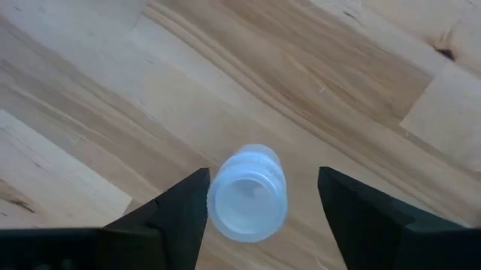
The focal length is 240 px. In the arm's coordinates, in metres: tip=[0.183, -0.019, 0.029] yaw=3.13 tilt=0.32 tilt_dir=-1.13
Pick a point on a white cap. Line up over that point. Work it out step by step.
White cap: at (248, 192)
Spot straight below the gripper: (269, 176)
Error right in the image ≈ -0.009 m
Error up in the image ≈ -0.004 m
Image right, in the arm's axes = (cos(yaw), sin(yaw)) = (cos(3.13), sin(3.13)) = (-1.000, 0.012)
Image up, in the arm's axes = (-sin(yaw), cos(yaw)) = (-0.012, -1.000)
Move = error right · image right + error up · image up = -0.009 · (-1.000, 0.012) + (-0.004) · (-0.012, -1.000) = (0.009, 0.004) m
New position = tip + move = (0.183, -0.019) + (0.009, 0.004) = (0.192, -0.015) m
Distance to move = √(0.009² + 0.004²) = 0.010 m
Lined up before the move (within 0.02 m)? 0.010 < 0.02, so yes
